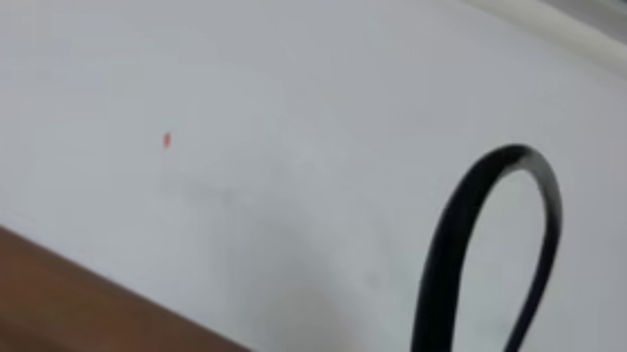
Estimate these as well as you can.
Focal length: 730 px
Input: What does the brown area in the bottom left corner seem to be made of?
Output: It looks like it's made of wood.
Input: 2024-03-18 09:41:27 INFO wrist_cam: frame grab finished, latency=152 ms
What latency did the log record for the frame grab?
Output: The log recorded a latency of 152 ms.
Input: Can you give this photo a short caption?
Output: Black loop against a white surface
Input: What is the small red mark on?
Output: The white surface
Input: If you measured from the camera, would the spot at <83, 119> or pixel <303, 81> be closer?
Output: Pixel <303, 81>.
